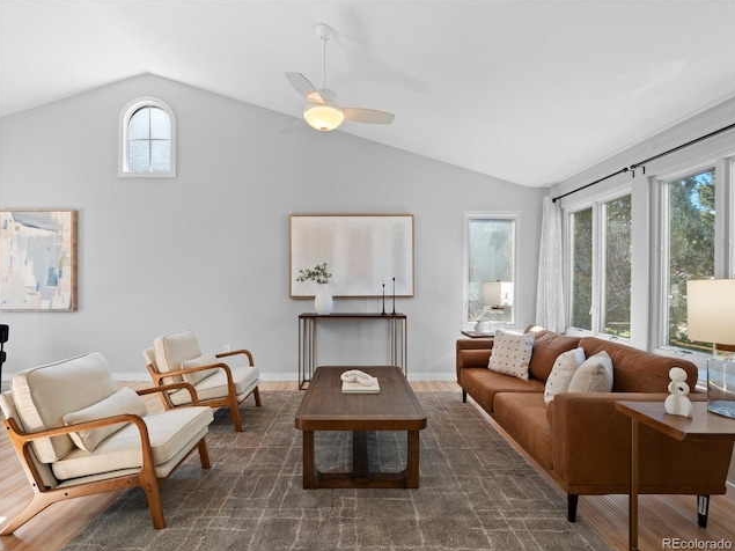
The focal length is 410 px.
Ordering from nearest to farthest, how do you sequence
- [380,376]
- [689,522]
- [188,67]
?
[689,522] < [380,376] < [188,67]

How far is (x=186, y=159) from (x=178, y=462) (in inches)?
159

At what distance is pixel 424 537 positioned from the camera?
6.43ft

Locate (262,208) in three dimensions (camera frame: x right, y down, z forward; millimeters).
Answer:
(-1343, -847, 5165)

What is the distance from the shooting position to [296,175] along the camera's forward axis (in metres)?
5.18

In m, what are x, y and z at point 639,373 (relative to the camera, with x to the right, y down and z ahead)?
(1.60, 0.57, 2.39)

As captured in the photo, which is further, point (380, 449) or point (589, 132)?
point (589, 132)

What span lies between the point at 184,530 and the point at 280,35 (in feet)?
11.9

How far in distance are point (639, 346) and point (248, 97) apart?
16.2ft

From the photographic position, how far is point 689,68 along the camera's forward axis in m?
2.44

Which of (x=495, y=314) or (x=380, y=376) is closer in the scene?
(x=380, y=376)

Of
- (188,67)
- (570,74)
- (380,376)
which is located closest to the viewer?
(570,74)

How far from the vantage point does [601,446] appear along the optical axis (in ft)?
6.73

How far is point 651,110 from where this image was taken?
117 inches

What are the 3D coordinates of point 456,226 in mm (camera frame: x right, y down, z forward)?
(1143, -632, 5221)

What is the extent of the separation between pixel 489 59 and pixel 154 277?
4.50 metres

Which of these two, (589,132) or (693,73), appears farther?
(589,132)

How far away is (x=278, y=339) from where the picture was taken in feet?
16.9

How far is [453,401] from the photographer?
4.26 metres

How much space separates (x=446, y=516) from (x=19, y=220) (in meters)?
5.94

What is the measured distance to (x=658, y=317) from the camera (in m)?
3.33

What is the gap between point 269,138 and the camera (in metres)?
5.17

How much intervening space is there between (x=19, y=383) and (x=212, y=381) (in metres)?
1.66
